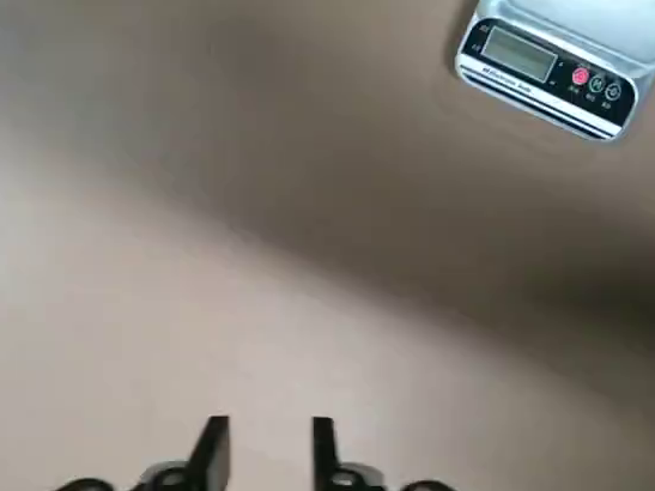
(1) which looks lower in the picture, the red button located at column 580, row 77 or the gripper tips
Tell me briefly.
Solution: The gripper tips are lower in the picture.
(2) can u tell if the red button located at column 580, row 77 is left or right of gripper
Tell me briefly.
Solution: Looks like right.
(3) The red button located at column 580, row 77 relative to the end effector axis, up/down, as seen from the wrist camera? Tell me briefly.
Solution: About 18.7 centimetres up.
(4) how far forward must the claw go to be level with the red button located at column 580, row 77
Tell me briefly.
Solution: 22.5 centimetres in the pointing direction.
